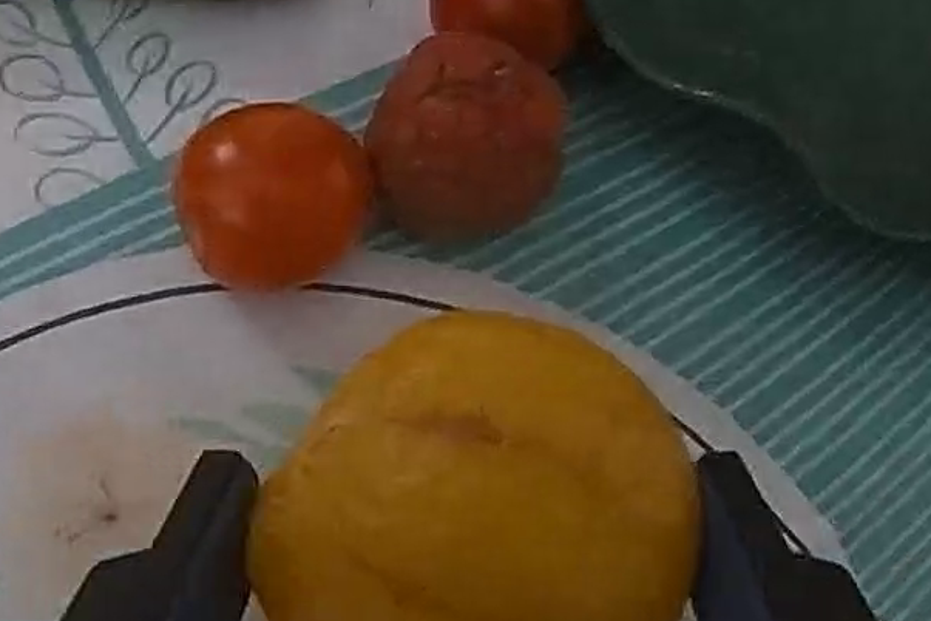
Prompt: Compared with the small brown round fruit at (465, 133), does the yellow citrus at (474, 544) need the focus ring turned more toward infinity?
Response: No.

Prompt: If depth keying removed only the more distant of the small brown round fruit at (465, 133) and the yellow citrus, would the yellow citrus stay in the picture?
Response: Yes.

